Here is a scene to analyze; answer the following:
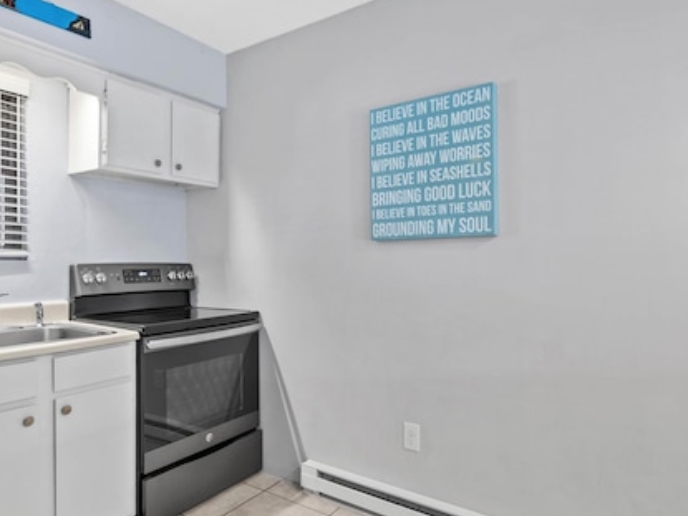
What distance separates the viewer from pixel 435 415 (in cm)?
222

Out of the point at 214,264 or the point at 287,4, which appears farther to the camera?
the point at 214,264

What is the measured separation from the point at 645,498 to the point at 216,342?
190cm

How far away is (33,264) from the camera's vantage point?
2.34m

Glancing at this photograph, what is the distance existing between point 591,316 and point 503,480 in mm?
764

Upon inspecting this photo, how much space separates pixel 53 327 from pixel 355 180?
1.62 meters

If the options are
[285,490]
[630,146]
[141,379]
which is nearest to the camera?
[630,146]

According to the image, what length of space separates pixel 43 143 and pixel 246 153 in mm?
1037

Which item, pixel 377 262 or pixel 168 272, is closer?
pixel 377 262

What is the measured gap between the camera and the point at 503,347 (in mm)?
2057

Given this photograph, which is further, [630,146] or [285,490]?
[285,490]

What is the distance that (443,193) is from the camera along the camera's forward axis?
7.15 feet

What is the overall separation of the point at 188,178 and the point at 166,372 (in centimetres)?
112

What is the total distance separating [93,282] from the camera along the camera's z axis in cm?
251

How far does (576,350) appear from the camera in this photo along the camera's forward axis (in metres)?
1.91

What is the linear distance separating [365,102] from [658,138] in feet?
4.02

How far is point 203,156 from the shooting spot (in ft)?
9.43

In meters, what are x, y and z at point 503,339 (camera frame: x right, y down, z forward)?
(0.64, 0.33, 2.06)

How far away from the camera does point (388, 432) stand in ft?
7.70

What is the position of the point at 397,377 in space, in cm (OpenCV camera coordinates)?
(24, 56, 232)

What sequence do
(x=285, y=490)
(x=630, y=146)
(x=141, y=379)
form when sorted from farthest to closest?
(x=285, y=490)
(x=141, y=379)
(x=630, y=146)

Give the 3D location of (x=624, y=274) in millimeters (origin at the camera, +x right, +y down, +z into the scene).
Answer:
(990, 62, 1821)

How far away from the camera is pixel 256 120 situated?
9.31 ft
